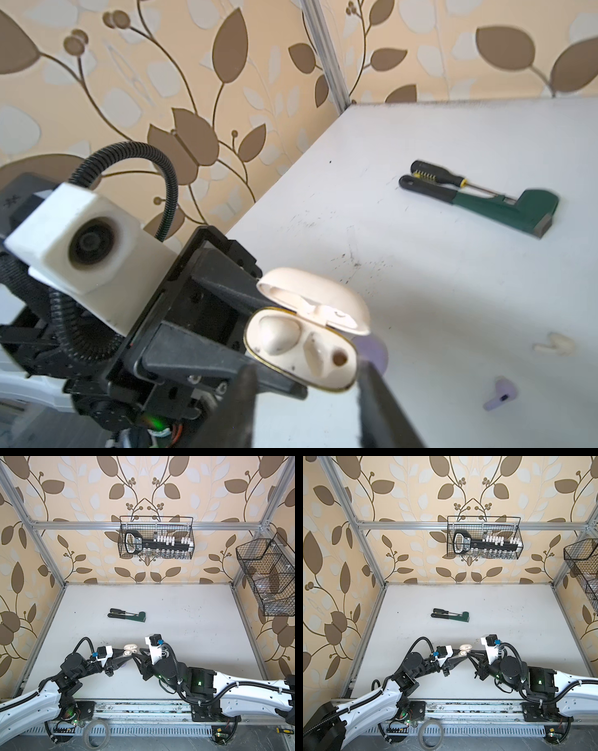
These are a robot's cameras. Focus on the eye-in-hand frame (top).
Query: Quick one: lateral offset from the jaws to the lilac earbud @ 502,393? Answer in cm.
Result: About 18.7 centimeters to the right.
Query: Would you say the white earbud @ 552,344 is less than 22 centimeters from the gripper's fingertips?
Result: No.
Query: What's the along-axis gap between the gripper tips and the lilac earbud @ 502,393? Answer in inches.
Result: 4.2 inches more.
